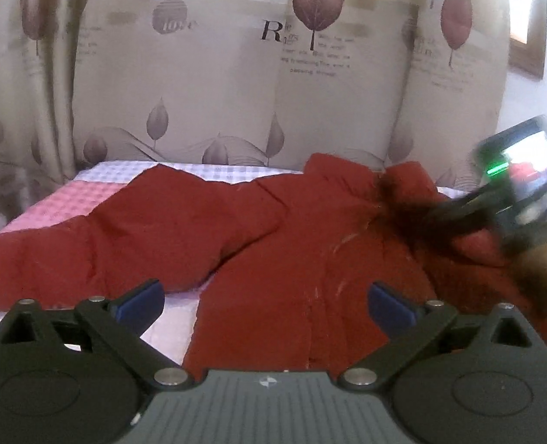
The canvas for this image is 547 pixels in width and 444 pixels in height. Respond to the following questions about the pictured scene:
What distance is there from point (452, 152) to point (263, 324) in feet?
1.839

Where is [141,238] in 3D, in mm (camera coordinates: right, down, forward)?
(-140, 19, 325)

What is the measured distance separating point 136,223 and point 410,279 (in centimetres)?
30.8

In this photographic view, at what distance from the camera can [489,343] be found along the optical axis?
0.065 metres

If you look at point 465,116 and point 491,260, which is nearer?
point 491,260

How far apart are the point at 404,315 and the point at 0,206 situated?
101.6cm

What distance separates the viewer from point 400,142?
23.88 inches

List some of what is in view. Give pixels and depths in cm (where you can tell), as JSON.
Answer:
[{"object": "bed", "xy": [54, 215]}, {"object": "red coat", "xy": [271, 237], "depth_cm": 38.1}, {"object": "leaf-print curtain", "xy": [227, 47], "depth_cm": 55.2}]

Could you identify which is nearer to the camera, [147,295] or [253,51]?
[147,295]

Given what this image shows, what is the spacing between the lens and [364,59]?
0.517 metres

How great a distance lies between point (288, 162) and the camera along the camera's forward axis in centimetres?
65.3

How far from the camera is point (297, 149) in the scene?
63.4 centimetres

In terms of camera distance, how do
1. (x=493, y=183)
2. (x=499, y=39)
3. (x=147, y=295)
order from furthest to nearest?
(x=499, y=39), (x=493, y=183), (x=147, y=295)

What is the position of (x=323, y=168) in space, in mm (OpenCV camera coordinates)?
(83, -88, 533)

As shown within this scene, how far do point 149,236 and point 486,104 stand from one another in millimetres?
667

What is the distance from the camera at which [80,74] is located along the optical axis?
1.740 feet

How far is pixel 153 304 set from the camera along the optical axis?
0.402 feet

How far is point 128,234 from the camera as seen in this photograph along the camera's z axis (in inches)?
12.90
